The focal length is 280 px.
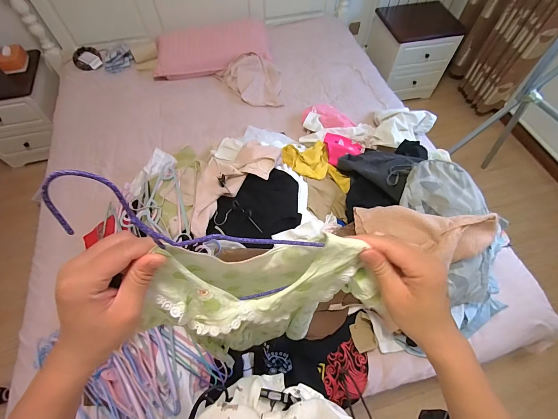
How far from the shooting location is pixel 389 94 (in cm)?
149.2

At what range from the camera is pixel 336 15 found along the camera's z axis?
1.862 metres

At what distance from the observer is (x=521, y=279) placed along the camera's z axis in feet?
3.340

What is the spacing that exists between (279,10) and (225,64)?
22.77 inches

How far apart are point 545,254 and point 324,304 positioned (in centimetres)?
160.1

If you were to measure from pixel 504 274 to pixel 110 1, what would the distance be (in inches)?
88.87

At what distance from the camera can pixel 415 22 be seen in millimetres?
1956

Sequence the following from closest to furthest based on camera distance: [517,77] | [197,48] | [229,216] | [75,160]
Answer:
[229,216] < [75,160] < [197,48] < [517,77]

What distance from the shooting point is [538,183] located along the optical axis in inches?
73.69

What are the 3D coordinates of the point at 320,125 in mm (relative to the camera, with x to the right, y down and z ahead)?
(194, -390, 1313)

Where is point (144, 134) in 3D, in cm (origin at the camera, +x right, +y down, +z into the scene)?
(-64.6, -35.9, 135.5)

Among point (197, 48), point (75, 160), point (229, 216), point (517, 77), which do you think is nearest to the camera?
point (229, 216)

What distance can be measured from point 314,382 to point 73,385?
0.757m

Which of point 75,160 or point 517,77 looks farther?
point 517,77

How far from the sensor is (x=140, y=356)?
32.76 inches

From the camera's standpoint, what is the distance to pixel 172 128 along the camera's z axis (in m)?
1.382

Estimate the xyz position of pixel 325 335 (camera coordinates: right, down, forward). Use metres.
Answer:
(0.143, 0.387, 0.865)

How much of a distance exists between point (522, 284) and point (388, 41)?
1722 millimetres

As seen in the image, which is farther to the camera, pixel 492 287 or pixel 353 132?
pixel 353 132

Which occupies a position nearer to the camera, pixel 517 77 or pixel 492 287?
pixel 492 287

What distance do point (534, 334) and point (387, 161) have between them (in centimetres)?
76.7

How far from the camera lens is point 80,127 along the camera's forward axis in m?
1.355

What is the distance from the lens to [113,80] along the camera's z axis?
1510 millimetres
